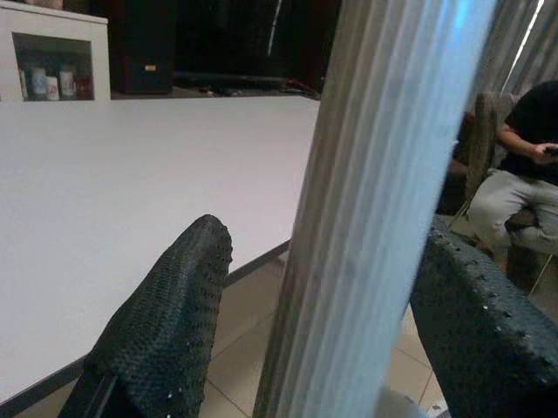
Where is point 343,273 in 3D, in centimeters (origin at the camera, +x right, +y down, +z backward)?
(1.1, 1.2, -6.7)

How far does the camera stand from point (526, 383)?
0.177 feet

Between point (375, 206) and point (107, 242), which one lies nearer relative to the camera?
point (375, 206)

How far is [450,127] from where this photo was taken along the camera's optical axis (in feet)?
0.201

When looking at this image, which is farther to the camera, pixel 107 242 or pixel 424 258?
pixel 107 242

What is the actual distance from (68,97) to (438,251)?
145.5cm

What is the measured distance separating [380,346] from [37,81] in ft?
4.667

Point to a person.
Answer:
(523, 166)

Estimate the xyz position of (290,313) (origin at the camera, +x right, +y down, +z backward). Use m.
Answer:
(0.001, 0.022, -0.074)

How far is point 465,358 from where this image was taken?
0.217ft

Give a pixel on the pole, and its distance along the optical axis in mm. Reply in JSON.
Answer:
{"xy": [376, 218], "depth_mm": 64}

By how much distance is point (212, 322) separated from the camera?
0.262 ft

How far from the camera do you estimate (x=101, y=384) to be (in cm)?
5.4

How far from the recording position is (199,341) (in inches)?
2.78

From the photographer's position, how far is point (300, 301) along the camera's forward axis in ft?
0.236

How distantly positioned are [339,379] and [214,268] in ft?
0.121

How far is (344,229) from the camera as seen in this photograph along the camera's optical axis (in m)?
0.066

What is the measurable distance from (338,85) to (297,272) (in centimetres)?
3.8
